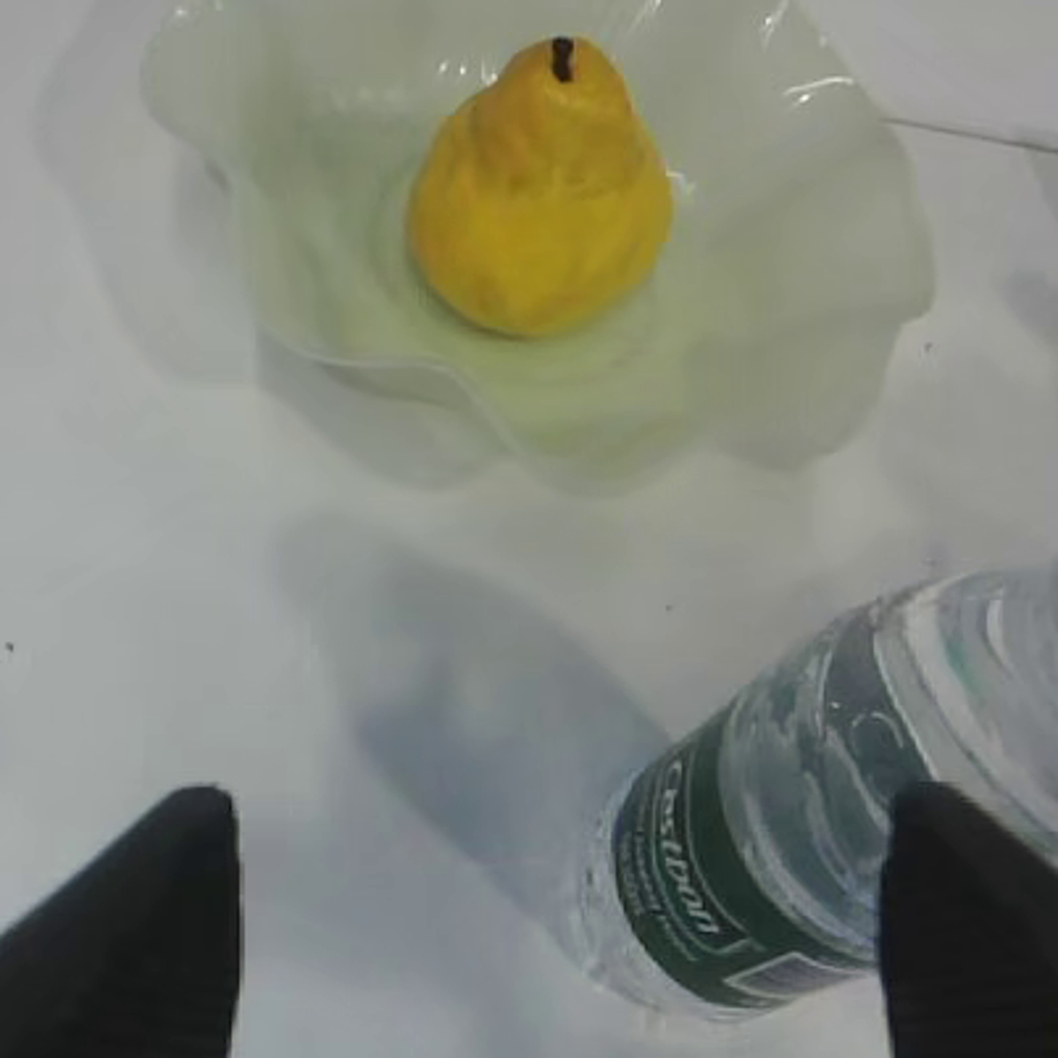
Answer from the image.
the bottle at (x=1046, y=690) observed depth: 18.4 cm.
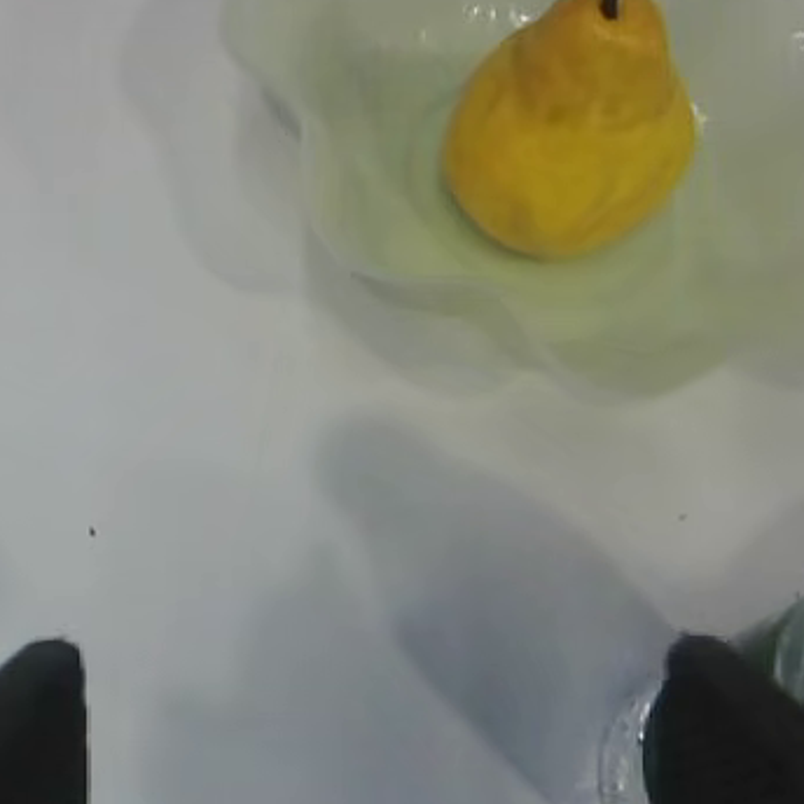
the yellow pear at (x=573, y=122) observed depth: 31.4 cm.
